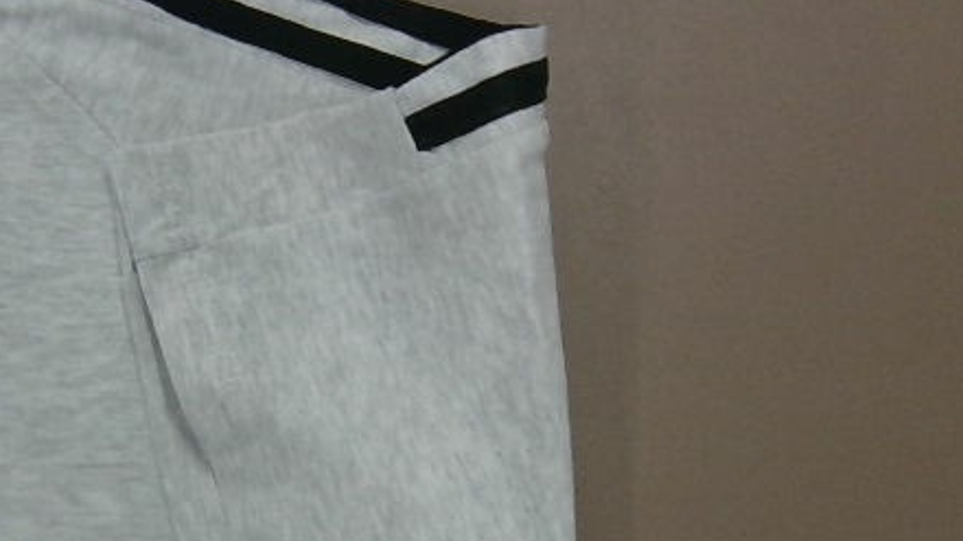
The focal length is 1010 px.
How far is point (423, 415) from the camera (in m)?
0.29
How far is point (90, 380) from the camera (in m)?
0.31
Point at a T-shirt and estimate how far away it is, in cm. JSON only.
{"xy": [103, 342], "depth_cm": 30.7}
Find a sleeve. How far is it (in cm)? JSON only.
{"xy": [351, 294], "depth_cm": 29.9}
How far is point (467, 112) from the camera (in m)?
0.28
